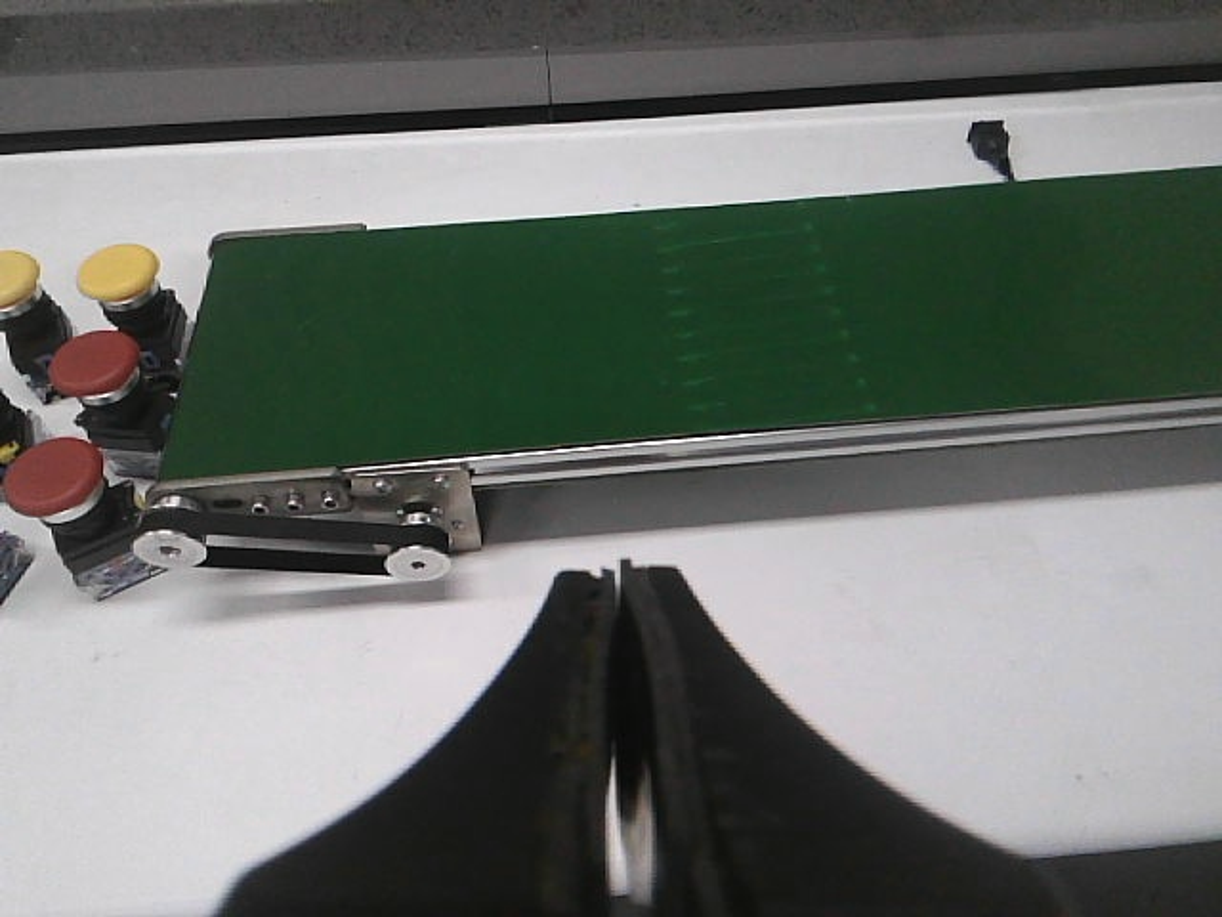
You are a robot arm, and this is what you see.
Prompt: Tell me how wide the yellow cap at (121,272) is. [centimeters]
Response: 3.7

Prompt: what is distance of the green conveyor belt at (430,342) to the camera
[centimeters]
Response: 43.2

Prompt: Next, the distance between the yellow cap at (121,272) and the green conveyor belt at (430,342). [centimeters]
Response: 16.0

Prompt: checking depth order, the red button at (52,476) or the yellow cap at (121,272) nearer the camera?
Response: red button

